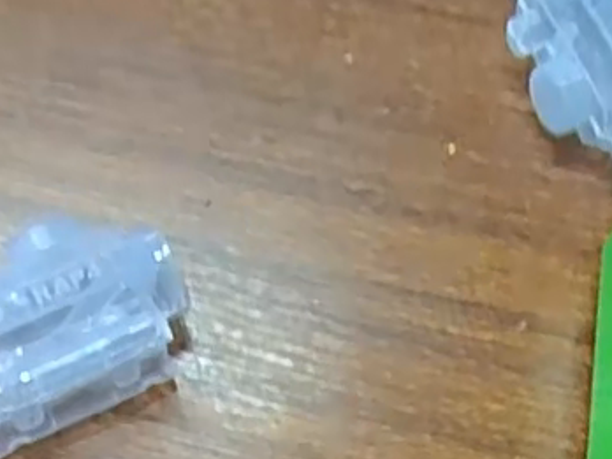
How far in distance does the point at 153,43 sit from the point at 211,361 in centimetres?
10.1

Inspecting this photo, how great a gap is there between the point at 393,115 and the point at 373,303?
59 millimetres

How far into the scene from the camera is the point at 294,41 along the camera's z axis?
31.6cm

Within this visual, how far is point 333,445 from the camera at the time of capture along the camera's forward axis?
0.263 m

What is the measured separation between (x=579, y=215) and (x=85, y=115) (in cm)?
14.4

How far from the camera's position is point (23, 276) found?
25.0 centimetres

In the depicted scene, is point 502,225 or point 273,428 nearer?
point 273,428

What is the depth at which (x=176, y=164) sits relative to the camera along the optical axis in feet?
0.964

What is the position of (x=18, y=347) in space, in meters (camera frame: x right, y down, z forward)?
(-0.068, 0.028, 0.240)

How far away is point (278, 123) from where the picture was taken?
30.3 cm

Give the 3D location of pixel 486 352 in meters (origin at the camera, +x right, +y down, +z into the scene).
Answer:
(0.048, 0.033, 0.278)

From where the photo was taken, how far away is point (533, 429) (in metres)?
0.269

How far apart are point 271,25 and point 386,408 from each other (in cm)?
12.2

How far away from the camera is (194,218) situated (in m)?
0.287

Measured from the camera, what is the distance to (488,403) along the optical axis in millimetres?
271

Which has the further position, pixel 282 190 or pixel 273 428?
pixel 282 190

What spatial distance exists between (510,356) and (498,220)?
4.1cm

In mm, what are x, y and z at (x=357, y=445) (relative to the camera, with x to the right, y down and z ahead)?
(13, 56, 263)

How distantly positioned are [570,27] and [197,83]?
0.105m

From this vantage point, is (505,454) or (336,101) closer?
(505,454)

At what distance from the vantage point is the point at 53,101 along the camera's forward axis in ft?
0.987
